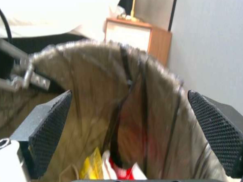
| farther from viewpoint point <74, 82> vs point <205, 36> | point <205, 36> |
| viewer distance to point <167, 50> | 0.97 m |
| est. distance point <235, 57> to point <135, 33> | 0.60 m |
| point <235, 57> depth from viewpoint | 0.78 m |
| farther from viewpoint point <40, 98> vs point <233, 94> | point <233, 94> |
